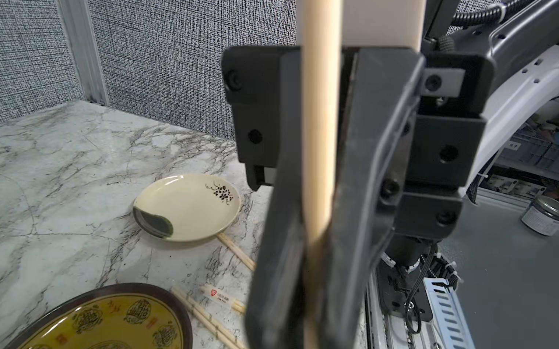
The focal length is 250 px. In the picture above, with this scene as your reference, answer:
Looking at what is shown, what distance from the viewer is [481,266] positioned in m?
0.394

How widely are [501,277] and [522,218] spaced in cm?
25.6

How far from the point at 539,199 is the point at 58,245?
2.836 feet

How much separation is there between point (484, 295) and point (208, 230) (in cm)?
43.2

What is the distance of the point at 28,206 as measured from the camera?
1.211ft

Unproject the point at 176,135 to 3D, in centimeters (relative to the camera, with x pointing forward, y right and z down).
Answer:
(58.0, -22.3, -8.1)

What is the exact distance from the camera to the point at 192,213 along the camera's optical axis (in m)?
0.394

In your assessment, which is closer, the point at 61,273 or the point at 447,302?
the point at 61,273

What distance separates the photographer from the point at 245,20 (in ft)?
1.800

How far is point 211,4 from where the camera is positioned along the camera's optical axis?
55.0 cm

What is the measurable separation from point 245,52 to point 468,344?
0.403m

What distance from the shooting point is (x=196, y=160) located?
515 mm

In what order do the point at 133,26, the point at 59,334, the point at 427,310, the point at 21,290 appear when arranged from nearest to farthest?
the point at 59,334 → the point at 21,290 → the point at 427,310 → the point at 133,26

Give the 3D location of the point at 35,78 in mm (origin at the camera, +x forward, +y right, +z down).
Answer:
(584, -504, -188)

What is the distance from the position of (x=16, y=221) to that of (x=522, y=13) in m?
0.597

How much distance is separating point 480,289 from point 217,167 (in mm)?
498

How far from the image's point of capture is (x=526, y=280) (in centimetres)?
38.2

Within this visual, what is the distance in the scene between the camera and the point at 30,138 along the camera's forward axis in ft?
1.600

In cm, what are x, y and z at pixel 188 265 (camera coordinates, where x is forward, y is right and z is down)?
(32.7, -11.2, 10.8)

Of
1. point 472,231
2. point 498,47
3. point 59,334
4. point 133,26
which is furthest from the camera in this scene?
point 133,26

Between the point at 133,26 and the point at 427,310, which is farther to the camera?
the point at 133,26

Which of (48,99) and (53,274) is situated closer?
(53,274)

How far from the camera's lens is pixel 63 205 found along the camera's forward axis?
0.377 metres
